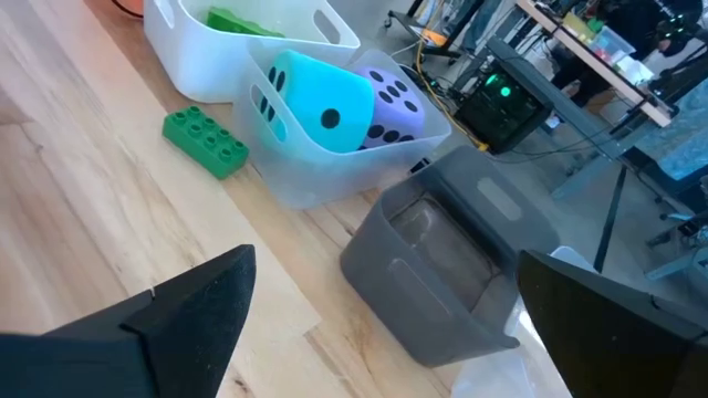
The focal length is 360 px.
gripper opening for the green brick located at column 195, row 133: 3.6 cm
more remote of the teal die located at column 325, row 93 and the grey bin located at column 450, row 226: The grey bin
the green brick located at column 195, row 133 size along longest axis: 6.7 cm
